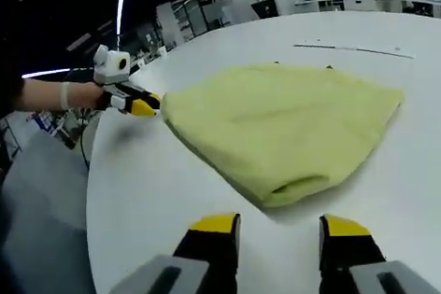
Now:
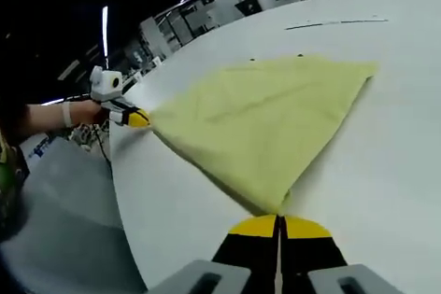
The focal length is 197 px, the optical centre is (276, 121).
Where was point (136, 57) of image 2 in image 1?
[148, 40]
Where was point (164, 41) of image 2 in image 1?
[178, 28]
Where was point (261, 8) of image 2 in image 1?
[277, 12]
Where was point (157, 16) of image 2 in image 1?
[175, 2]
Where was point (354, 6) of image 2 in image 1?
[375, 28]
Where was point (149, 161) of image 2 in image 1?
[117, 184]
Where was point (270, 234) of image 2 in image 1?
on the gripper
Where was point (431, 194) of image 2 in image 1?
out of view
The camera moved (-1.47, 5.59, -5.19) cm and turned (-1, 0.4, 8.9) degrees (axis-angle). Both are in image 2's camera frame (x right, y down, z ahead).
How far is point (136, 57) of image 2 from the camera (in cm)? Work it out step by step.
Same point in image 1: (148, 40)
Lens distortion: too large to triangulate
Depth ≈ 449.1 cm
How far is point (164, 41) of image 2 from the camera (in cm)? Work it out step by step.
Same point in image 1: (178, 28)
Lens distortion: too large to triangulate
Depth ≈ 490.4 cm
